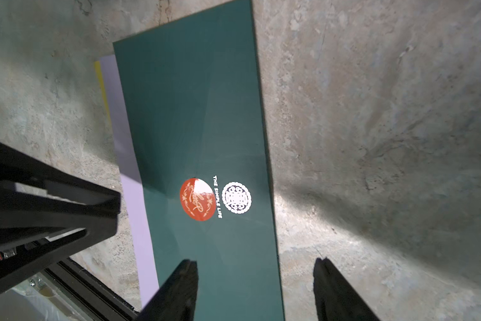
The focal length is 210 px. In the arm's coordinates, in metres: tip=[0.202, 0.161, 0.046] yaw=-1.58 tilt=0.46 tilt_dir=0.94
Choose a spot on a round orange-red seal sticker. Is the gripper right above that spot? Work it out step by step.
Round orange-red seal sticker: pixel (196, 199)
Going straight down, the gripper lands at: (280, 218)
Gap right in the image ~ -0.064 m
Gap up in the image ~ 0.002 m
Image right, in the arm's axes = (cos(yaw), sin(yaw)) = (cos(-1.58), sin(-1.58)) = (-0.009, -1.000)
Image up, in the arm's axes = (-sin(yaw), cos(yaw)) = (1.000, -0.009)
Move = gap right * image right + gap up * image up = -0.064 * (-0.009, -1.000) + 0.002 * (1.000, -0.009) = (0.003, 0.064) m
New position = tip + move = (0.202, 0.161) + (0.003, 0.064) = (0.205, 0.225) m
Distance to move = sqrt(0.003**2 + 0.064**2) = 0.064 m
Lined up (within 0.02 m)? 0.064 >= 0.02, so no
